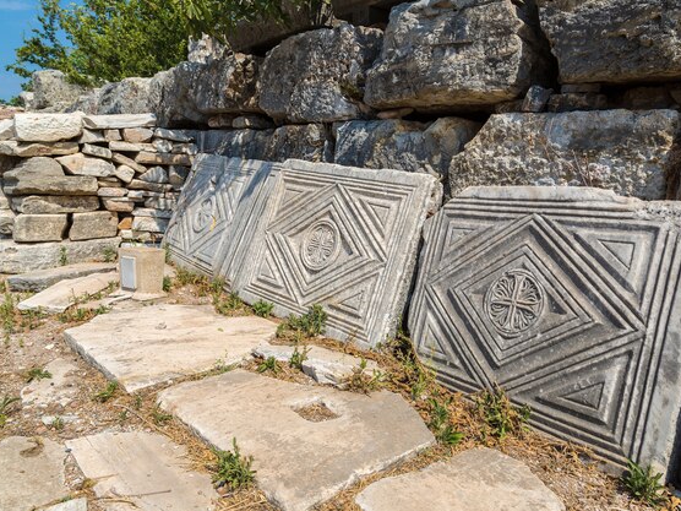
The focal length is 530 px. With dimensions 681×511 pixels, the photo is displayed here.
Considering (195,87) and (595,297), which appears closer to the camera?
(595,297)

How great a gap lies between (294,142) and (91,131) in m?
2.16

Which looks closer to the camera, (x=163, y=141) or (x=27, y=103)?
(x=163, y=141)

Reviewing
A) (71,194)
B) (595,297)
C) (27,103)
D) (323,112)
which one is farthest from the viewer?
(27,103)

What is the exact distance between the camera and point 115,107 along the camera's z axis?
6528 mm

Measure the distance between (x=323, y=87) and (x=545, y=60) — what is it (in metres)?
1.61

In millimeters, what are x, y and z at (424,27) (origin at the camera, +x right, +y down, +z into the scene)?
(495, -1343, 3129)

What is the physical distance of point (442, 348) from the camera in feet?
8.06

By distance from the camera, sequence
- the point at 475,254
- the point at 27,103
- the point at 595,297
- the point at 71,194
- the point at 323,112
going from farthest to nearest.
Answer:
the point at 27,103
the point at 71,194
the point at 323,112
the point at 475,254
the point at 595,297

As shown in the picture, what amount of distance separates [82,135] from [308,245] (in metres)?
2.94

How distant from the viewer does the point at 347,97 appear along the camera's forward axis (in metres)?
3.77

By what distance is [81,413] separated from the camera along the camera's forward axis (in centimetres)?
221

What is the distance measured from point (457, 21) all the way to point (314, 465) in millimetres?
2454

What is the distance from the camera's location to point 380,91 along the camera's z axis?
3.41 metres

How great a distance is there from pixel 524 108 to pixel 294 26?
2.21m

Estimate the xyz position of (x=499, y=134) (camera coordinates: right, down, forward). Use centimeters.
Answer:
(85, -65, 285)

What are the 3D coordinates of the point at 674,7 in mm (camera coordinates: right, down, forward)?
(1402, -1039, 2221)

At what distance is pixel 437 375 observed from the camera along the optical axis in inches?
94.5

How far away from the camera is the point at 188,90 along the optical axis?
211 inches

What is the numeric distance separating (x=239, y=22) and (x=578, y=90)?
3167 millimetres

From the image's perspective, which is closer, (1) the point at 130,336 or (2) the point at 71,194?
(1) the point at 130,336

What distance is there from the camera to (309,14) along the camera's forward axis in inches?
161

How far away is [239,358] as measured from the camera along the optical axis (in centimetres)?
268
